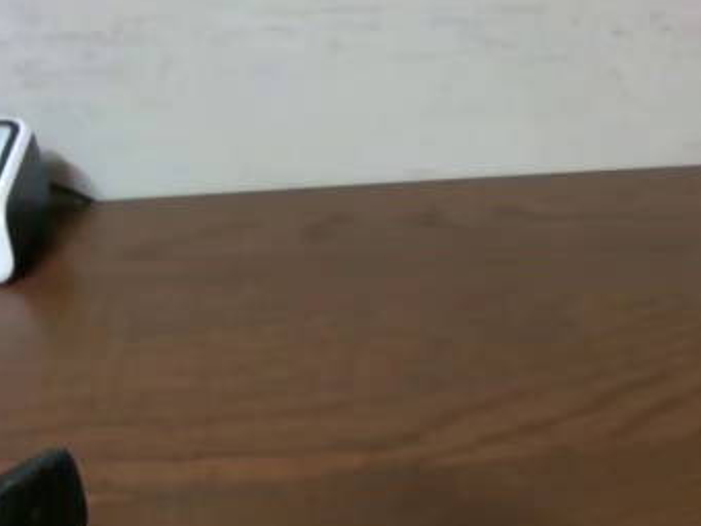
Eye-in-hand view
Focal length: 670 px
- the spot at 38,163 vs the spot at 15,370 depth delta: 143 millimetres
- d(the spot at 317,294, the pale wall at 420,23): 254 millimetres
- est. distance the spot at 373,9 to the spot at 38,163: 294 millimetres
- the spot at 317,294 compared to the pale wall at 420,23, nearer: the spot at 317,294
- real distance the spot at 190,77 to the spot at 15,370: 279 millimetres
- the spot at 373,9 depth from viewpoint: 547 millimetres
